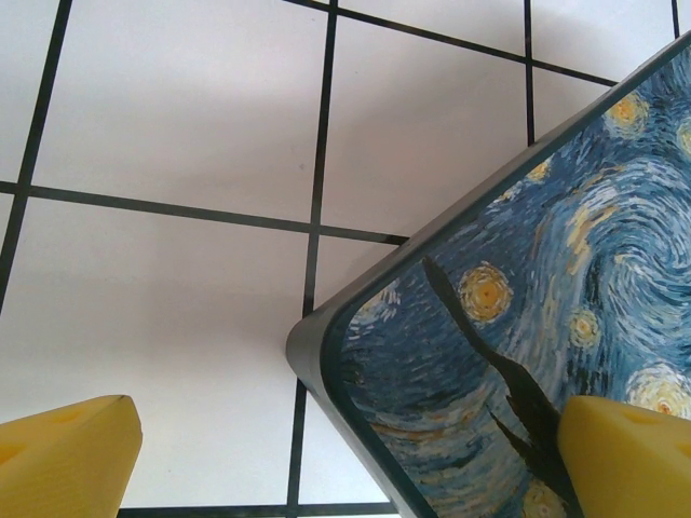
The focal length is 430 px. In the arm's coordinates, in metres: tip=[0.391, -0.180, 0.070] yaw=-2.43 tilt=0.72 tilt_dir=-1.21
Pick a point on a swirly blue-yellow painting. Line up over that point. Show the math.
Swirly blue-yellow painting: pixel (569, 272)
Spot straight below the gripper: (349, 416)
Gap right in the picture ≈ 0.050 m
Gap up in the picture ≈ 0.032 m
Picture right, in the arm's axes = (cos(yaw), sin(yaw)) = (cos(-2.43), sin(-2.43)) = (-0.757, -0.653)
Picture up, in the arm's axes = (-sin(yaw), cos(yaw)) = (0.653, -0.757)
Move = gap right · picture right + gap up · picture up = 0.050 · (-0.757, -0.653) + 0.032 · (0.653, -0.757) = (-0.017, -0.057) m
New position = tip + move = (0.391, -0.180) + (-0.017, -0.057) = (0.374, -0.237) m
Distance to move = √((-0.017)² + (-0.057)²) = 0.059 m
Lined up before the move (within 0.02 m)? 0.059 ≥ 0.02, so no
